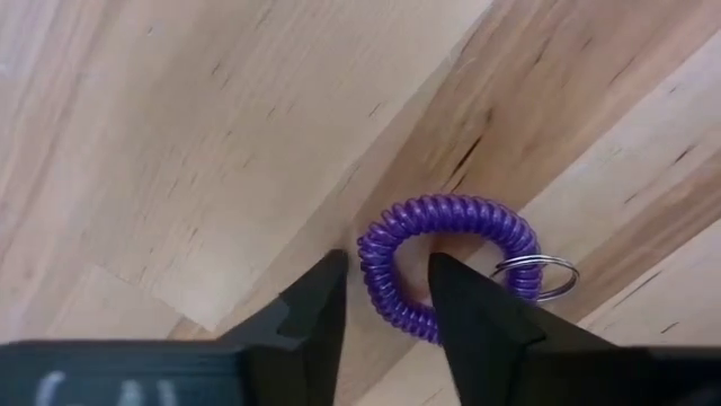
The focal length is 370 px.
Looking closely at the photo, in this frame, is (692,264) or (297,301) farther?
(692,264)

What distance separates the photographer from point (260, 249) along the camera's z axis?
0.325 feet

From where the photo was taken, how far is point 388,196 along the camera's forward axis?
92mm

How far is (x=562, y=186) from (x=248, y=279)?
0.285 ft

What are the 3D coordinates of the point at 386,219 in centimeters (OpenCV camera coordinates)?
(0.6, 0.3, 9.0)

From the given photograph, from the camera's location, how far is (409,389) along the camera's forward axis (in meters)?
0.12

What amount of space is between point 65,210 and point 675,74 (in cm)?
15.1

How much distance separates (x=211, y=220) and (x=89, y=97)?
0.04 metres

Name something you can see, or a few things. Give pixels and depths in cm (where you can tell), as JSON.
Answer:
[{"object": "small metal ring", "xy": [541, 276]}, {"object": "purple spring keychain", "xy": [451, 211], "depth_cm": 8.7}]

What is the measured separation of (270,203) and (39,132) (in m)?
0.06

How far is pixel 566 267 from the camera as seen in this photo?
10.0 centimetres

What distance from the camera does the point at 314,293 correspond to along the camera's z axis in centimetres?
7.4

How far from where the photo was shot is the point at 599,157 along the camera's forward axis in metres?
0.09

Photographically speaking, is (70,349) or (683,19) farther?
(683,19)

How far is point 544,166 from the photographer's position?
0.09 metres

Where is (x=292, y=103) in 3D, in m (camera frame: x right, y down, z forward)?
(-0.016, -0.024, 0.083)

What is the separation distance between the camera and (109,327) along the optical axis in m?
0.11
